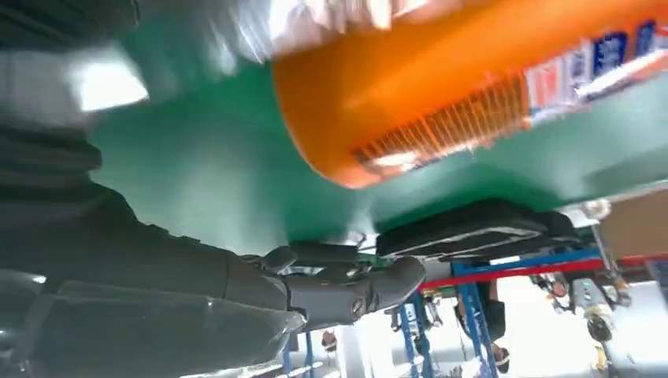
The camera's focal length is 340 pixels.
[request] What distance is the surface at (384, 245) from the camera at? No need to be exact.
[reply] Roughly 26 inches.
